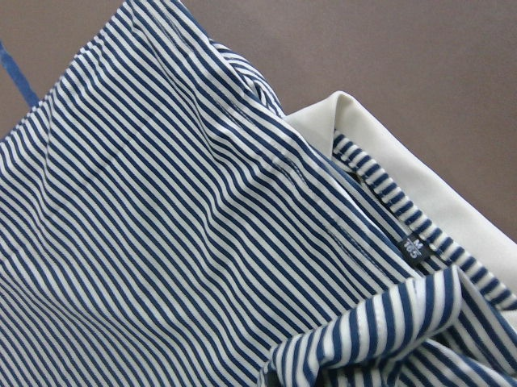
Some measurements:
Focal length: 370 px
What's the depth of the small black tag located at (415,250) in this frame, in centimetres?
~19.9 centimetres
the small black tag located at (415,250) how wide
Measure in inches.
~0.5 inches
